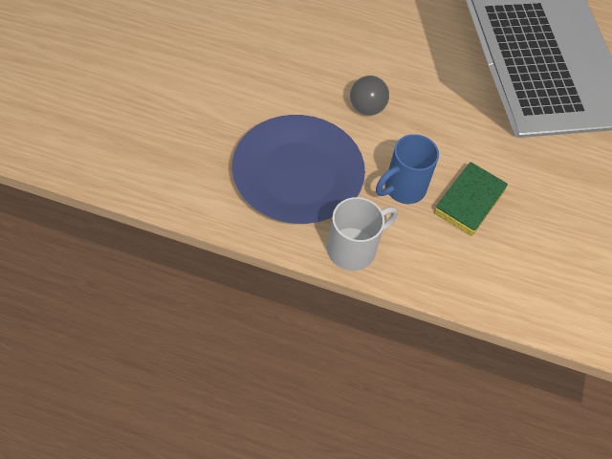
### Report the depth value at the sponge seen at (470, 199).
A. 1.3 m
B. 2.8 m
A.

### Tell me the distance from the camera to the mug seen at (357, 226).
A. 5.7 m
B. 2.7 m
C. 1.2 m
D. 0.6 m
C.

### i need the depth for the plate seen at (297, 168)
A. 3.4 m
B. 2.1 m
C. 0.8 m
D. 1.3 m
D.

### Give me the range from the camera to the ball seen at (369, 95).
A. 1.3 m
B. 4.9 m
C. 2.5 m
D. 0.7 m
A.

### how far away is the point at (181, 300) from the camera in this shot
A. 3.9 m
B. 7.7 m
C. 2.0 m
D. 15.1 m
C.

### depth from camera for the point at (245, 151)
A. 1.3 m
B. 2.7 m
A.

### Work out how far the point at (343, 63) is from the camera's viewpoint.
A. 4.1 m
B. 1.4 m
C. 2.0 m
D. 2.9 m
B.

